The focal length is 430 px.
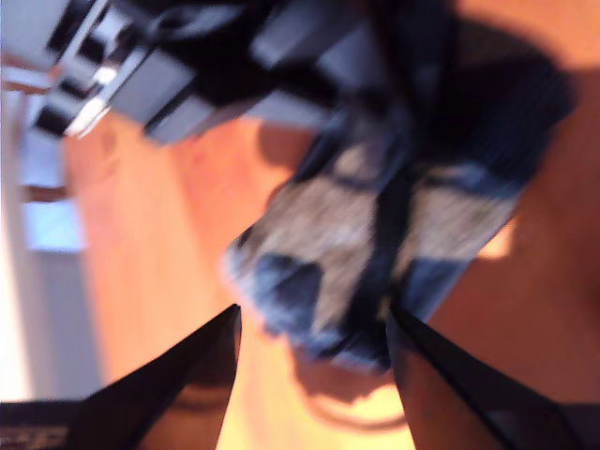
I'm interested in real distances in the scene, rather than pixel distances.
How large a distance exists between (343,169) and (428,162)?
27 millimetres

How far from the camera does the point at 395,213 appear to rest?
13.5 cm

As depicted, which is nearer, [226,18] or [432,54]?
[226,18]

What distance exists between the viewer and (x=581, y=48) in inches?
5.08

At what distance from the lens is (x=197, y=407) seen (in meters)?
0.094

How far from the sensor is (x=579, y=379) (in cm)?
12.4

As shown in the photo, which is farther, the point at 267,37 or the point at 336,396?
the point at 336,396

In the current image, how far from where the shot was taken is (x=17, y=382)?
0.273 metres

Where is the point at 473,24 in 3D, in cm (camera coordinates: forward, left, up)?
(14.3, -5.6, 6.7)

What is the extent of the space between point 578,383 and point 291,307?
8.9 centimetres

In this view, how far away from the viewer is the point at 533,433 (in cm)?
6.1

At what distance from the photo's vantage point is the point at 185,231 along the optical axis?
0.699 feet

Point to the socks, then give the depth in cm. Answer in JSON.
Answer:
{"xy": [375, 233], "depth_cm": 13.6}

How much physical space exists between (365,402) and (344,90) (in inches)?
4.38

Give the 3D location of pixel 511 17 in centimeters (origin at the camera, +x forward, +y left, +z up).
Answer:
(14.0, -6.7, 6.8)

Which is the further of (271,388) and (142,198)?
(142,198)

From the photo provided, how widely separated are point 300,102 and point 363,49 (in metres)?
0.025

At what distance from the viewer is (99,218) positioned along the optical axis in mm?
251
